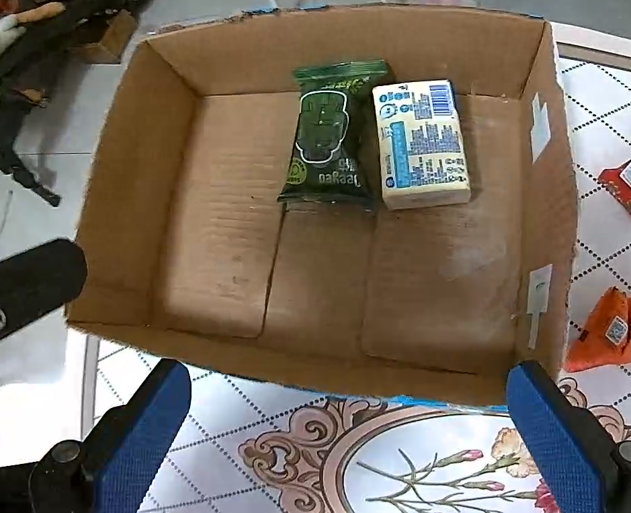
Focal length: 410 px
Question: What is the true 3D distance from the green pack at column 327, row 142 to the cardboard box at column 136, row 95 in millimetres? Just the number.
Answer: 180

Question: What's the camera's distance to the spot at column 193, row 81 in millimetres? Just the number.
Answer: 384

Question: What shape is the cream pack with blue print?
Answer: A rectangular block

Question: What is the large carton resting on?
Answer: It is resting on a white patterned covering with a floral design.

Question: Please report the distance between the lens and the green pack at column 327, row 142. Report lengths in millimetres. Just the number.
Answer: 315

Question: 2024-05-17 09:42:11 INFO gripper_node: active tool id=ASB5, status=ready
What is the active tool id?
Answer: The active tool id is ASB5.

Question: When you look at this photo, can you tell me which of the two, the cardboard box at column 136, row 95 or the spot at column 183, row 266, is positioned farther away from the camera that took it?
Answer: spot at column 183, row 266

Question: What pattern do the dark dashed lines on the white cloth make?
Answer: A diamond lattice

